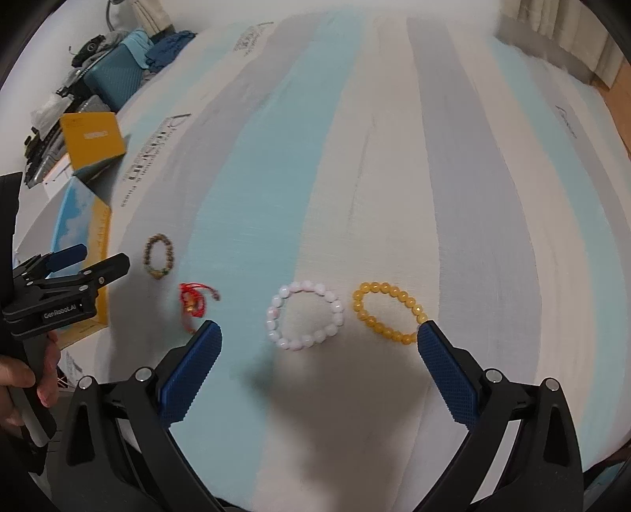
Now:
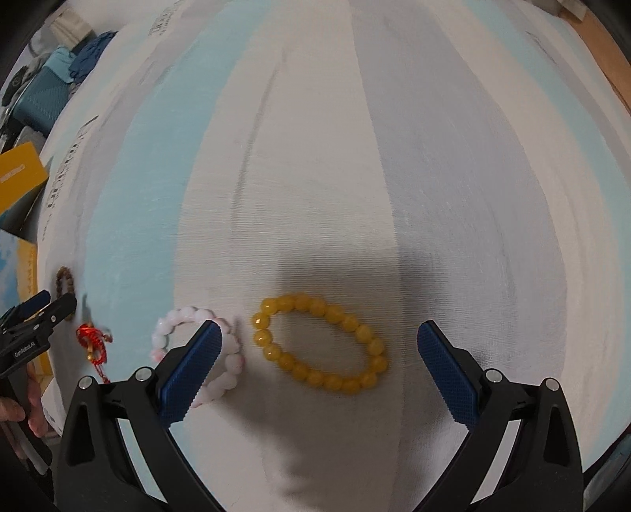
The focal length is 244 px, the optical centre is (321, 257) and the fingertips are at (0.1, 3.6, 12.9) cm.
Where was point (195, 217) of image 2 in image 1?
[316, 225]
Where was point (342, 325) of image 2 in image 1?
[405, 303]
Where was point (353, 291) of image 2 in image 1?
[413, 286]
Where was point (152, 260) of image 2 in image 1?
[276, 246]
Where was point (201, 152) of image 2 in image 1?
[318, 180]
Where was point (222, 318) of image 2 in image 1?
[332, 290]
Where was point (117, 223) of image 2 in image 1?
[236, 212]
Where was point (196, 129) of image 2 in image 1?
[310, 160]
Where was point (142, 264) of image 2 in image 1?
[267, 247]
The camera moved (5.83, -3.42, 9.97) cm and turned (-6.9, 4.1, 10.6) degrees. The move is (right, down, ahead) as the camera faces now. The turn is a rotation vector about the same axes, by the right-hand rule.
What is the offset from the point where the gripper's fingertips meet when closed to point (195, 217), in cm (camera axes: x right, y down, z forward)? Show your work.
Match in image 1: (316, 225)
Lens distortion: too large to triangulate
Depth: about 15.8 cm
Right of the camera: about -9.2 cm
Down from the camera: about -2.9 cm
Offset = (right, down, depth) - fingertips = (-9.2, -2.9, 15.8) - (0.1, 3.6, 12.9) = (-9.3, -6.5, 2.9) cm
If I closed now, would that point be between the fingertips? no
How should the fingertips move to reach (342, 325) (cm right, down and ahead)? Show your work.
Match in image 1: (405, 303)
Lens distortion: small
Corrected for the turn = (405, 303) rotated by (6.9, -4.1, -10.6) degrees = (389, 259)
Disparity in y = 259 - 325 = -66 px
Pixels from centre = 259 - 257 = 2 px
Depth = (focal length * move down - pixels from centre * move ahead) / disparity = (244 * (-3.42) - 2 * 9.97) / (-66) = (-834.48 - 19.94) / (-66) = -854.42 / (-66) = 12.9 cm
Right of the camera = (x - centre x) * depth / focal length = (342 - 321) * 12.9 / 244 = 1.1 cm
Down from the camera = (y - centre y) * depth / focal length = (325 - 257) * 12.9 / 244 = 3.6 cm
Offset = (right, down, depth) - fingertips = (1.1, 3.6, 12.9) - (0.1, 3.6, 12.9) = (1.0, 0.0, 0.0) cm
If I closed now, would that point be between the fingertips? yes
